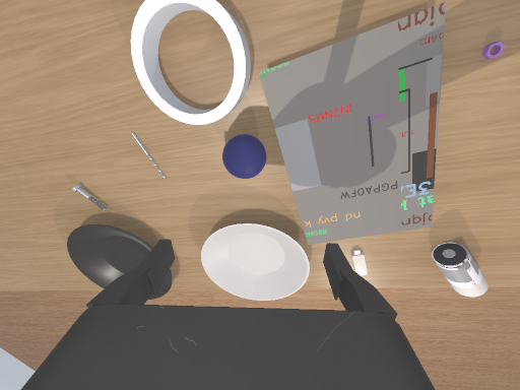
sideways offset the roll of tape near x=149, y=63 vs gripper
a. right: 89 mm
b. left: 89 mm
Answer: b
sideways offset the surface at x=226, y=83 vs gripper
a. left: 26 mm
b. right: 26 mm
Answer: a
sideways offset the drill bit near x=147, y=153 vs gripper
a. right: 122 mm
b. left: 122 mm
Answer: b
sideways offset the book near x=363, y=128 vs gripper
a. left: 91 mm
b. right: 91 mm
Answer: b
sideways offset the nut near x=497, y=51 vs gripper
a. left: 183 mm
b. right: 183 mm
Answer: b
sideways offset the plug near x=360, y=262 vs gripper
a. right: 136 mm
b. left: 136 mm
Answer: a
